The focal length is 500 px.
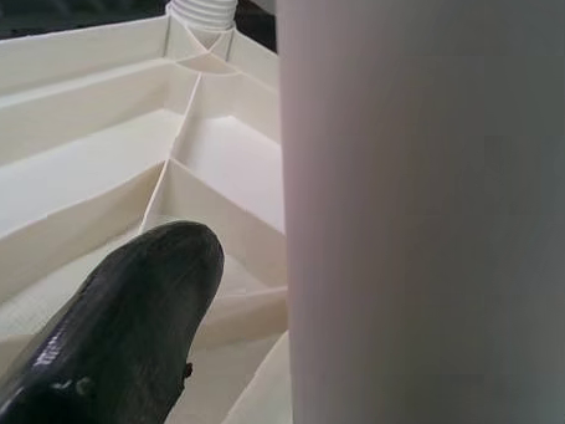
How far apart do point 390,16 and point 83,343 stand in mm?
51

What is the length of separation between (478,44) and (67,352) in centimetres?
5.6

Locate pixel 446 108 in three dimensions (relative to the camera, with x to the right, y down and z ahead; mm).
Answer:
(16, -10, 47)

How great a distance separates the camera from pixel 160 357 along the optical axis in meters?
0.075

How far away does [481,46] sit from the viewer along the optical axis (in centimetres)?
4.3

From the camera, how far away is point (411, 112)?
4.9cm

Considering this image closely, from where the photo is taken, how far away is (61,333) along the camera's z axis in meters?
0.064

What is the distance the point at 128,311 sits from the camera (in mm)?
69

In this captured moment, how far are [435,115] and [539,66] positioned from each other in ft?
0.034

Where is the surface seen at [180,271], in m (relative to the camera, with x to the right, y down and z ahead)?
(-0.016, 0.010, 0.084)

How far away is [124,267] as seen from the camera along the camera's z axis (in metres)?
0.074

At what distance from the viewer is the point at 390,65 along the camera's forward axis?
0.049m

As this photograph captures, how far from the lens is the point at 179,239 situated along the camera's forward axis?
0.288ft

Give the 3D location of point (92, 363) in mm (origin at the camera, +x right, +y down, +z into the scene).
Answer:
(-22, 18, 62)

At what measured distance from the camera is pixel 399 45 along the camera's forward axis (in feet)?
0.155

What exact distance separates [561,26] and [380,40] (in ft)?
0.054
